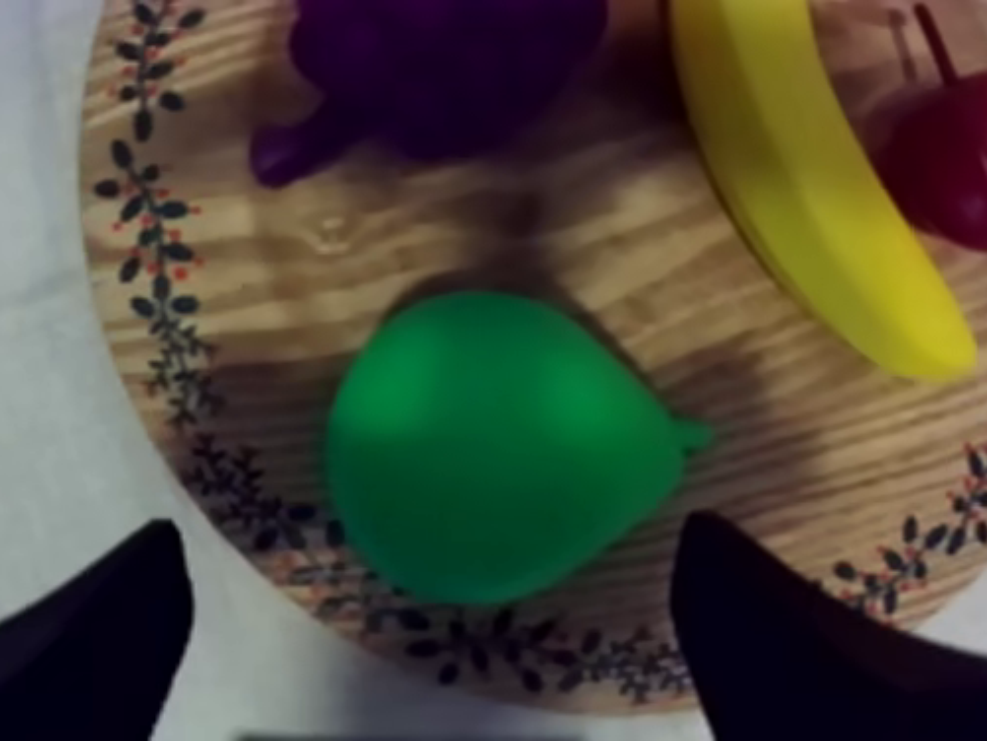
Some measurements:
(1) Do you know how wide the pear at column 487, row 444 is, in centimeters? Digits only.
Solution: 6.3
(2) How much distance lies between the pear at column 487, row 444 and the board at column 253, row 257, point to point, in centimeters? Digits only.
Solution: 8.2
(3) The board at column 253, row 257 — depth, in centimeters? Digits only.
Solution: 18.2
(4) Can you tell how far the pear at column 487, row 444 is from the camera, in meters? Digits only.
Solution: 0.139
